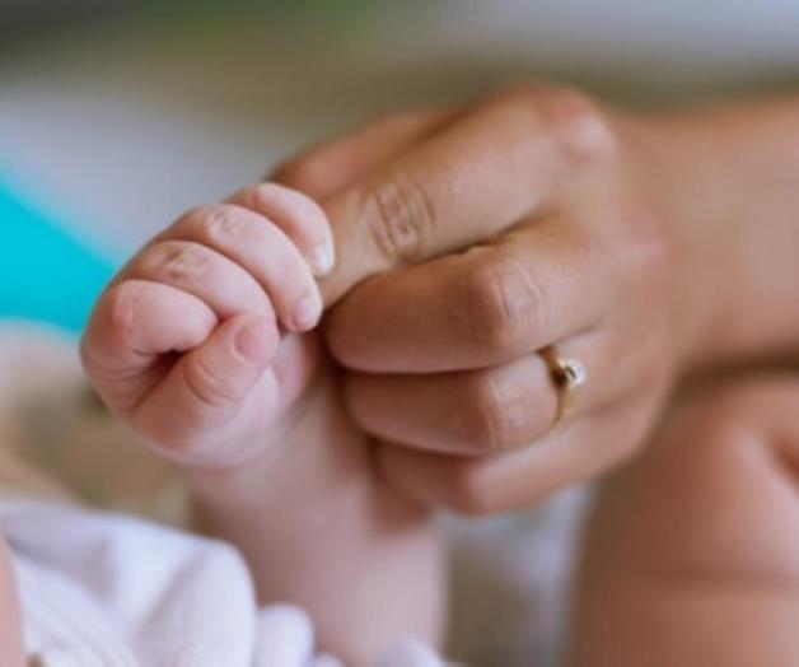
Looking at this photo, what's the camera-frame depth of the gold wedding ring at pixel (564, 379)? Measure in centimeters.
42.7
